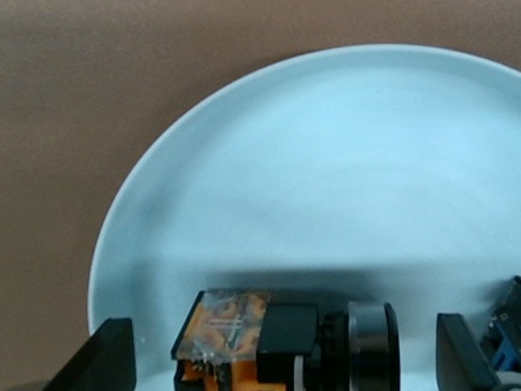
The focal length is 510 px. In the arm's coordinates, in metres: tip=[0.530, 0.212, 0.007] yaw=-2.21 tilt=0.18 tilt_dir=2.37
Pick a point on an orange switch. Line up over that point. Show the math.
Orange switch: at (285, 362)
Going straight down, the gripper lands at: (288, 326)
Error right in the image ≈ 0.001 m
Error up in the image ≈ 0.002 m
Image right, in the arm's axes = (cos(yaw), sin(yaw)) = (cos(-2.21), sin(-2.21)) = (-0.597, -0.803)
Image up, in the arm's axes = (-sin(yaw), cos(yaw)) = (0.803, -0.597)
Move = error right × image right + error up × image up = 0.001 × (-0.597, -0.803) + 0.002 × (0.803, -0.597) = (0.001, -0.002) m
New position = tip + move = (0.530, 0.212) + (0.001, -0.002) = (0.531, 0.210) m
Length of the move = √(0.001² + (-0.002)²) = 0.002 m
Lined up already (within 0.02 m)? 0.002 < 0.02, so yes
